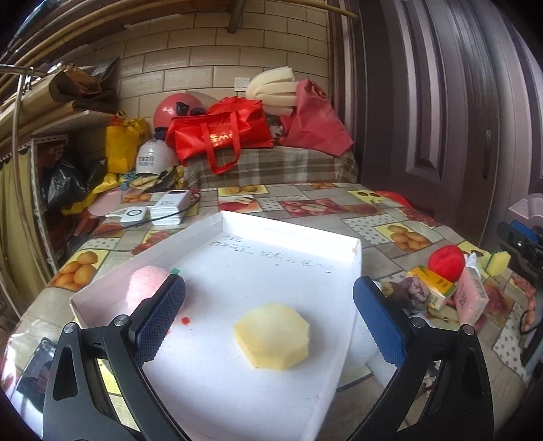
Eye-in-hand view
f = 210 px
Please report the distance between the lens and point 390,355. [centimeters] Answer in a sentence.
The camera is 5.9 centimeters from point 390,355.
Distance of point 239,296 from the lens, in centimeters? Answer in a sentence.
The depth is 23.0 centimeters.
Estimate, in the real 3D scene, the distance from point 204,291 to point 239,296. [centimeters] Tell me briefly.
Around 4.3 centimeters.
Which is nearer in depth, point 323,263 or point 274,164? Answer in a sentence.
The nearer one is point 323,263.
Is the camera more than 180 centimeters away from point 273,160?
No.
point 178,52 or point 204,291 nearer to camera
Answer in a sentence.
Point 204,291 sits closer.
